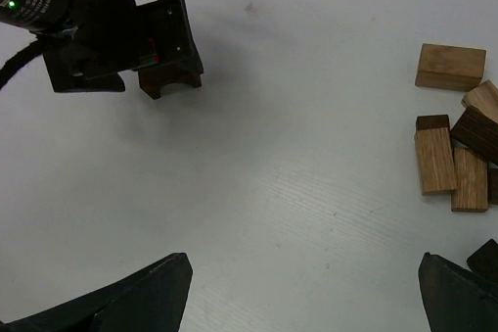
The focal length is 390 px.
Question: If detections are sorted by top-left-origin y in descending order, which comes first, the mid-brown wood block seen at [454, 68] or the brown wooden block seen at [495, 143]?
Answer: The brown wooden block.

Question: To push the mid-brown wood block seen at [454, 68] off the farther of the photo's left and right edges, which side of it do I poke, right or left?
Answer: Right.

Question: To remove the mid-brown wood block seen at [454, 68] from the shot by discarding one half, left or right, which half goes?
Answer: Right.

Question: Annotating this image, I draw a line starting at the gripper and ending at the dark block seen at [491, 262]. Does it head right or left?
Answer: Right.

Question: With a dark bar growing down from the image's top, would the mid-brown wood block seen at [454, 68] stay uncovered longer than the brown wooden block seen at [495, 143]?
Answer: No.

